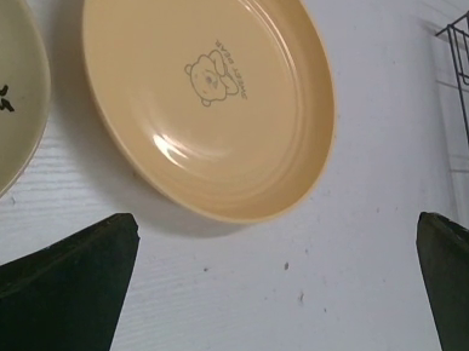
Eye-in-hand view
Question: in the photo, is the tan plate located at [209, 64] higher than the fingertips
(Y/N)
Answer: Y

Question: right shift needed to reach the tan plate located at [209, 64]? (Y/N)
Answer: N

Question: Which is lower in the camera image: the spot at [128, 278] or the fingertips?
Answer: The spot at [128, 278]

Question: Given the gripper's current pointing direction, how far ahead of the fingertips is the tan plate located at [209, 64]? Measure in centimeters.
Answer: Approx. 17.5 cm

